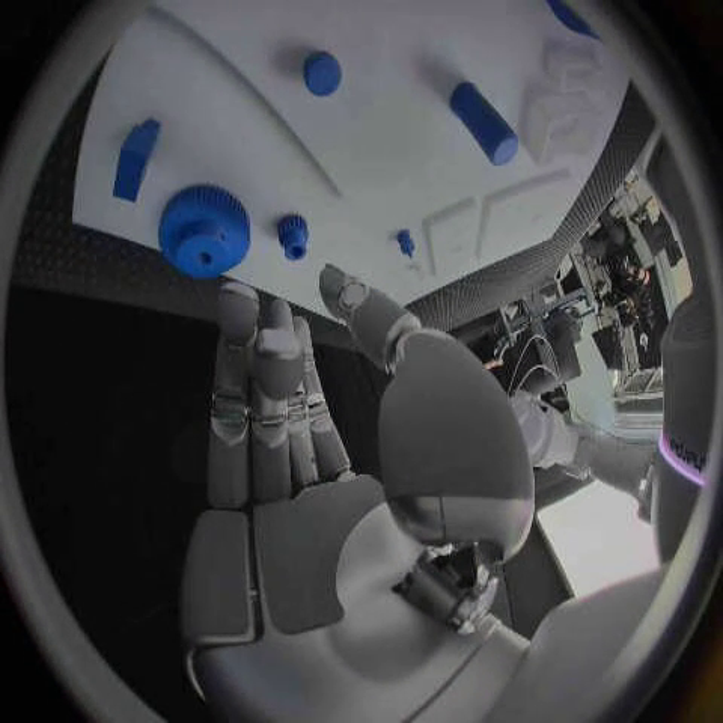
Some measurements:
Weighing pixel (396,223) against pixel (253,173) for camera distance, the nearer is pixel (253,173).
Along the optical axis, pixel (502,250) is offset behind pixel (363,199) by 108 mm.
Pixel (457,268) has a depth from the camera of 261 mm.
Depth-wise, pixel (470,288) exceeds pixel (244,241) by 248 mm.
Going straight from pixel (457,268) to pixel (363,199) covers 193 mm.
